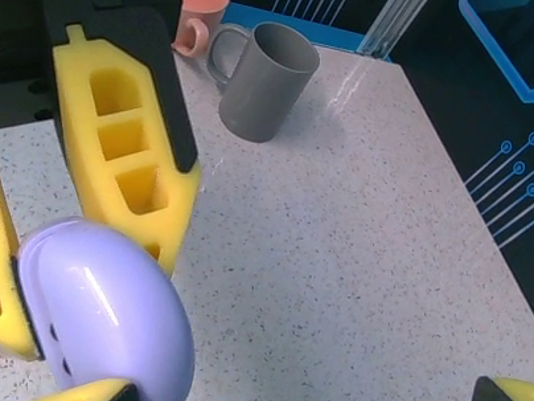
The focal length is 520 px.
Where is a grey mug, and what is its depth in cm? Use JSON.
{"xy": [254, 80], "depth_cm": 54.9}
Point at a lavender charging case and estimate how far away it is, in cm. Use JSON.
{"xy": [105, 309], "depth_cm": 9.5}
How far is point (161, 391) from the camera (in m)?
0.098
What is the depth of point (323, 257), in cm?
55.9
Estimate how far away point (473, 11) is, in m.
0.776
